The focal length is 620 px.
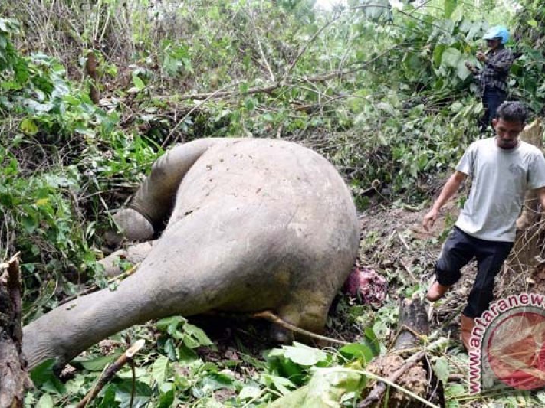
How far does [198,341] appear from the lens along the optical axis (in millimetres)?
3069

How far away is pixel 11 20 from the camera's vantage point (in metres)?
3.14

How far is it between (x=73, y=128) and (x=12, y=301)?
7.51 ft

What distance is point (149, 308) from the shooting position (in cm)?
305

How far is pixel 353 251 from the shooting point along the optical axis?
3776 mm

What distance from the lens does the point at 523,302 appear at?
304 cm

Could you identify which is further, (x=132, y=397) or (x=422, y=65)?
(x=422, y=65)

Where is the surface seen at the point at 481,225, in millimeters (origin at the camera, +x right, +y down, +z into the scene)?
(1110, 114, 3266)

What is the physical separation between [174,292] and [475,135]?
11.5 feet

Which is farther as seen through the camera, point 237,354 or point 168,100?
point 168,100

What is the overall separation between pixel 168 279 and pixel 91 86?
3.15 metres

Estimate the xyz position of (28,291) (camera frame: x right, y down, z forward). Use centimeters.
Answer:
(-130, 47, 331)

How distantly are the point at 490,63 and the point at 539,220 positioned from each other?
7.63 ft

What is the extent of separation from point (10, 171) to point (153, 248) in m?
0.83

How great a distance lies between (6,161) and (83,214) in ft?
2.03

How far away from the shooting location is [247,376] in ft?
9.85

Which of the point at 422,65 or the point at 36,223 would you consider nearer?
the point at 36,223

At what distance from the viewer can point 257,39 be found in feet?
24.6

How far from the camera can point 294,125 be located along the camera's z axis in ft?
19.4

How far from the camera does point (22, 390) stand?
2.11 metres

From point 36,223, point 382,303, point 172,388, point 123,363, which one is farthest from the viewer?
point 382,303

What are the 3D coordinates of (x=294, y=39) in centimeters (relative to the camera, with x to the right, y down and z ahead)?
(29, -212, 794)

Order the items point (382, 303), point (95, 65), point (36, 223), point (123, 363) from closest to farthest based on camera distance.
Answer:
point (123, 363)
point (36, 223)
point (382, 303)
point (95, 65)
